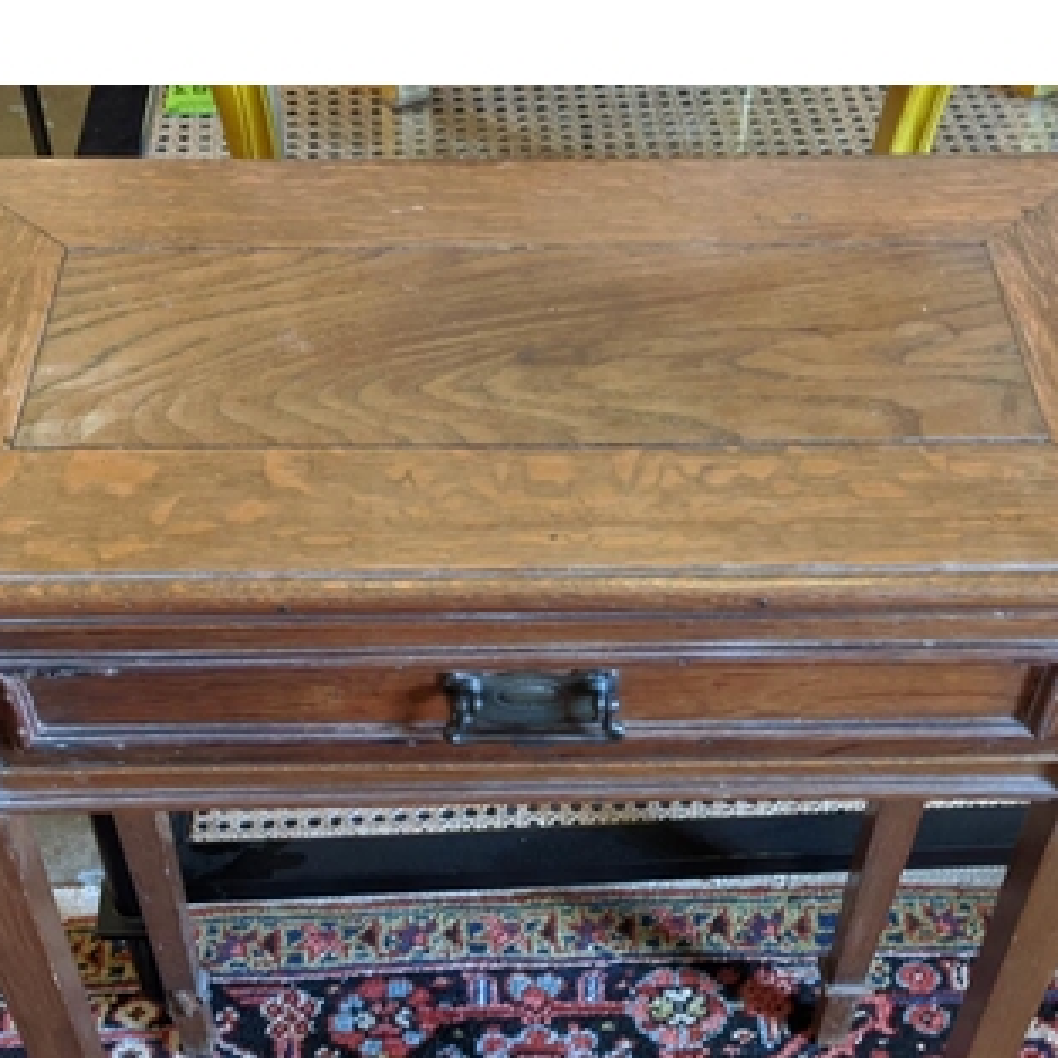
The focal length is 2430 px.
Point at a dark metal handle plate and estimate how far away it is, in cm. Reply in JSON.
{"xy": [535, 704], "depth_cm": 116.2}
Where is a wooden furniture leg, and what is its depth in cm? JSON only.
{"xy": [25, 951], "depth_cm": 129.6}
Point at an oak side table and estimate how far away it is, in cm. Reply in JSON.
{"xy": [529, 535], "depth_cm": 111.1}
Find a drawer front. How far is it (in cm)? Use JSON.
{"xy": [529, 694], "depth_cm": 115.6}
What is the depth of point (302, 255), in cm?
126.9
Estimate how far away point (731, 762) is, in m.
1.208
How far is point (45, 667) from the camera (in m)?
1.134
